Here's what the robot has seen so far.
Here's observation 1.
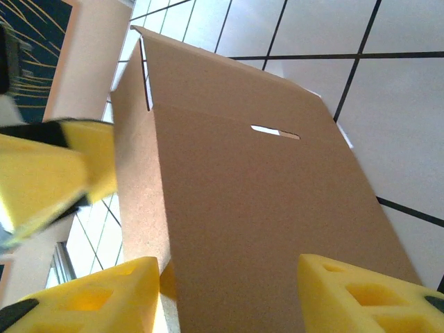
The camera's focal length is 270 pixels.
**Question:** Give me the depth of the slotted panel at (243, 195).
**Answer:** 12 centimetres.

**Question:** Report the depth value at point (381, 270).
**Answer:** 14 centimetres.

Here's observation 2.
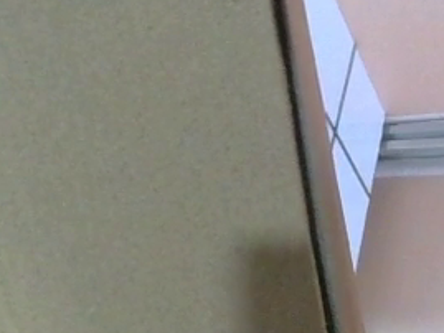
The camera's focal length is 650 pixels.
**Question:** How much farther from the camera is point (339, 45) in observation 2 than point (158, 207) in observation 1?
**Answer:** 42 centimetres.

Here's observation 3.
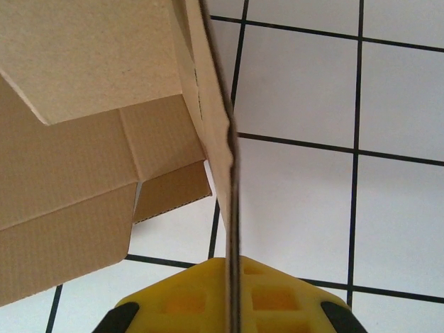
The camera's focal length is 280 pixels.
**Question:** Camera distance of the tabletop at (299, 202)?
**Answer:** 21 centimetres.

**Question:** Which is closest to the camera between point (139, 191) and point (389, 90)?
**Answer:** Point (139, 191).

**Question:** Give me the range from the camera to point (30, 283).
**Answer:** 17 centimetres.

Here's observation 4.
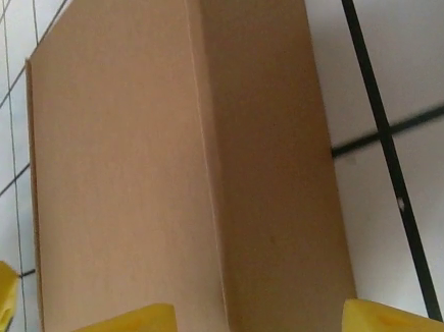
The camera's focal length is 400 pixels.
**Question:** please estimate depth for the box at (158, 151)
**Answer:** 13 centimetres.

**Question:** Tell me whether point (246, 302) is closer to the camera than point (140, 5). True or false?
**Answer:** True.

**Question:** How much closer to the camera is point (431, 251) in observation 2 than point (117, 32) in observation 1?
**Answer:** 17 centimetres.

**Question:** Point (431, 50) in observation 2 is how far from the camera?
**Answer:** 53 centimetres.

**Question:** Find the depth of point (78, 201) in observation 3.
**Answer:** 19 centimetres.

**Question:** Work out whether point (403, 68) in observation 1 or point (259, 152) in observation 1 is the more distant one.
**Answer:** Point (403, 68) in observation 1.

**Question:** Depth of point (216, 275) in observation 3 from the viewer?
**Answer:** 8 centimetres.

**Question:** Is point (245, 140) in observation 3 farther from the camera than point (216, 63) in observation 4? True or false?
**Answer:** True.

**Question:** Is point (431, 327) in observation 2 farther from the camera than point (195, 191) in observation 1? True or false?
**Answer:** True.

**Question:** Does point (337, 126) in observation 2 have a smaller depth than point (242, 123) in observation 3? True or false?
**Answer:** False.

